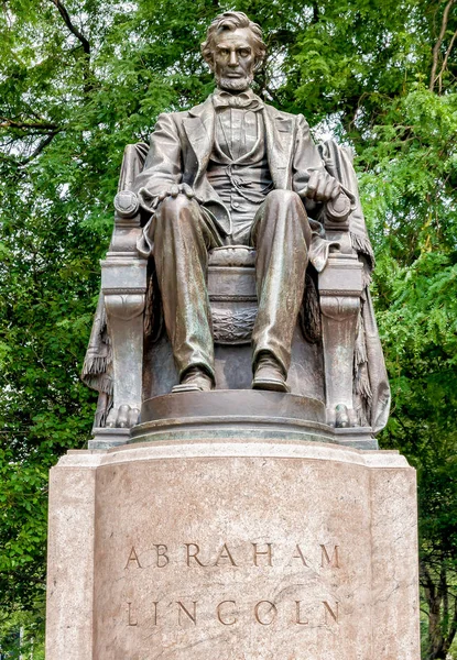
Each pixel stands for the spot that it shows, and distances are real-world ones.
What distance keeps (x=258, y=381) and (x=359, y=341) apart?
1.66 metres

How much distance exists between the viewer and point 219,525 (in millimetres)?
8894

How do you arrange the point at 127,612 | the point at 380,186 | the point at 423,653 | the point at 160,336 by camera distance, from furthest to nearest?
the point at 423,653, the point at 380,186, the point at 160,336, the point at 127,612

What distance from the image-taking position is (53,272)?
79.9 ft

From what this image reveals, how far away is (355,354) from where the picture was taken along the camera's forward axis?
1117 cm

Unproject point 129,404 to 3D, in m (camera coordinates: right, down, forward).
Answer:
(-0.53, 0.39, 10.69)

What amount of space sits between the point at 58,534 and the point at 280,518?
4.14 feet

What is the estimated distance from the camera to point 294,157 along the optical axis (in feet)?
38.6

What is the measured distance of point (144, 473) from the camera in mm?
9183

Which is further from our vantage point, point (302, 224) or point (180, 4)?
point (180, 4)

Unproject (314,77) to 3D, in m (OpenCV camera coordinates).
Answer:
(0.89, -2.62, 20.89)

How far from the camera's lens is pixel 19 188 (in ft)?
80.1

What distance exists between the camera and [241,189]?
11.6 meters

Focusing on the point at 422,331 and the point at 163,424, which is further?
the point at 422,331

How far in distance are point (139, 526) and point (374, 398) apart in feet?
8.23

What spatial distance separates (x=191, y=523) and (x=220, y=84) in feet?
13.1

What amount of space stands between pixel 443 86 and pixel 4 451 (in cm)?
634

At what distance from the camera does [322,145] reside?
12143 millimetres

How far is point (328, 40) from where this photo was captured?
20959 mm

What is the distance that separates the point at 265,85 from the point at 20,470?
5326 millimetres

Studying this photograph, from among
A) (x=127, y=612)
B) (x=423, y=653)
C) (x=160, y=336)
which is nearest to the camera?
(x=127, y=612)

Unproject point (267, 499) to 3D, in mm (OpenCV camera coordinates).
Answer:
(171, 757, 8966)

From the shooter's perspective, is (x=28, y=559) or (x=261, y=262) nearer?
(x=261, y=262)
